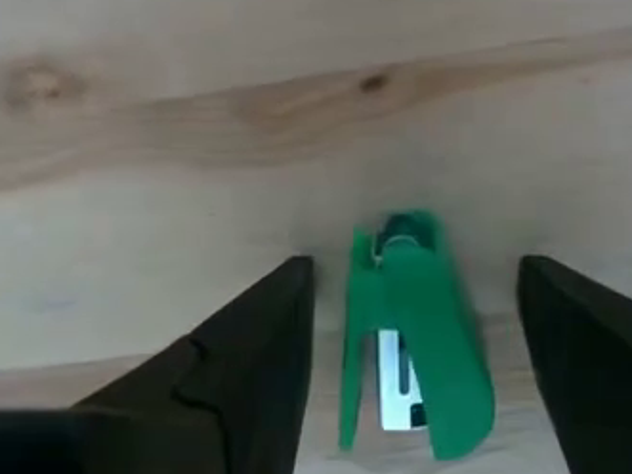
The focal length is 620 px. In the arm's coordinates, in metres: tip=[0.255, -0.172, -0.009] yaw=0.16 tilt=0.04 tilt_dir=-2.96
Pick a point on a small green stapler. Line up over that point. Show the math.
Small green stapler: at (421, 364)
Going straight down, the gripper lands at: (415, 276)
Offset right in the image ≈ 0.001 m
Offset up in the image ≈ -0.008 m
Image right, in the arm's axes = (cos(yaw), sin(yaw)) = (cos(0.16), sin(0.16)) = (0.987, 0.159)
Image up, in the arm's axes = (-sin(yaw), cos(yaw)) = (-0.159, 0.987)
Move = offset right × image right + offset up × image up = 0.001 × (0.987, 0.159) + (-0.008) × (-0.159, 0.987) = (0.002, -0.008) m
New position = tip + move = (0.255, -0.172) + (0.002, -0.008) = (0.257, -0.180) m
Distance to move = √(0.002² + (-0.008)²) = 0.008 m
Lined up to begin with (within 0.02 m)? 0.008 < 0.02, so yes
